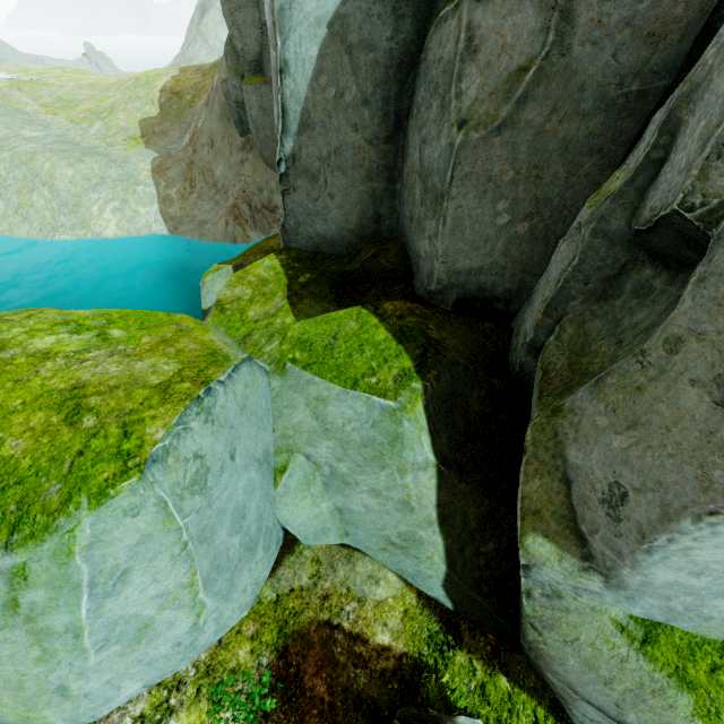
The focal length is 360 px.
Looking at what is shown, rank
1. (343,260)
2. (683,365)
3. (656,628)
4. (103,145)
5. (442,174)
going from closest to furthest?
(683,365)
(656,628)
(442,174)
(343,260)
(103,145)

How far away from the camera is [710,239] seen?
205 centimetres

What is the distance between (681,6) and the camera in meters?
3.15

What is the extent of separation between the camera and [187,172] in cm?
2559

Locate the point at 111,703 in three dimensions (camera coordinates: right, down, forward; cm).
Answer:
(-177, 240, 255)

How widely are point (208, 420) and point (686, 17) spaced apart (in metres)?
5.31

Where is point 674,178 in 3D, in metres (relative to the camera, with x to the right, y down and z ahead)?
(2.07, -1.22, 2.40)

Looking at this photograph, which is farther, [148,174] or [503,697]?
[148,174]

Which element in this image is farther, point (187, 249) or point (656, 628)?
point (187, 249)

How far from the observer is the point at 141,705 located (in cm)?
264

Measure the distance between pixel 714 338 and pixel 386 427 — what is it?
2387 millimetres

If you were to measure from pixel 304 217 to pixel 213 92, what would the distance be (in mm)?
24794

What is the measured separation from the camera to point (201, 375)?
279cm

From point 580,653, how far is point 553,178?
463 centimetres

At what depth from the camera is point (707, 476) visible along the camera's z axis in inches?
71.4

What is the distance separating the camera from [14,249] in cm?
2433

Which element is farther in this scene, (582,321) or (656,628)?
(582,321)

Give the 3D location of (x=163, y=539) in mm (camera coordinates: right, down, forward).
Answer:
(-1285, 1146, 2344)

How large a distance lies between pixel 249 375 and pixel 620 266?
350 cm

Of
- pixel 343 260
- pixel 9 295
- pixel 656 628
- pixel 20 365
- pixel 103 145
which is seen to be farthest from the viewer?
pixel 103 145

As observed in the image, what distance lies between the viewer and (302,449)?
3.82 metres

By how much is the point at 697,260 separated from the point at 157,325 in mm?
4365

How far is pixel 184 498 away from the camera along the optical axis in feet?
7.99
